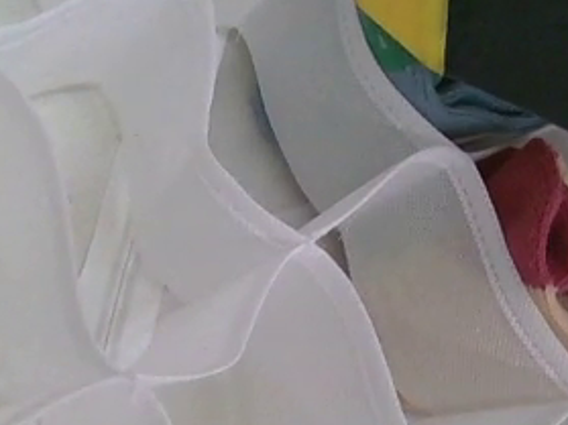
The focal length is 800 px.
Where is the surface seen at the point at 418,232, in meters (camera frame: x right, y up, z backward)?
(0.038, -0.006, -0.233)

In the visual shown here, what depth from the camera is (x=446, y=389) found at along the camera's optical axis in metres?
0.247

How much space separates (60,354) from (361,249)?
96 mm

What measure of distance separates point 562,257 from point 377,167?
0.060m

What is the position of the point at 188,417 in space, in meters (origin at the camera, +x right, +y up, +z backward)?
(-0.031, -0.066, -0.255)

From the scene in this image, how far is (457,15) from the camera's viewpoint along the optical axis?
0.595 ft

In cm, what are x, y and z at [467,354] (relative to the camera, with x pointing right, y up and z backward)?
(5.4, -4.2, -23.7)

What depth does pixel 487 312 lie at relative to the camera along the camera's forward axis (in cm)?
22.7

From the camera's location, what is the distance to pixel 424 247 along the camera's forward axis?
0.234 metres

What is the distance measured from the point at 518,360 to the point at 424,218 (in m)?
0.047

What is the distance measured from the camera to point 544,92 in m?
0.178

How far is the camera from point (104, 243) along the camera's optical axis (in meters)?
0.258

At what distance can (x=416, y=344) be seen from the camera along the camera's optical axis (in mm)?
249

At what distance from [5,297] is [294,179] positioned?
0.119 metres

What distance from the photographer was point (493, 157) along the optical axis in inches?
9.31

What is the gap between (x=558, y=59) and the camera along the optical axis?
17.3 cm

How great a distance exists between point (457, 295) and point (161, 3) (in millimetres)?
115
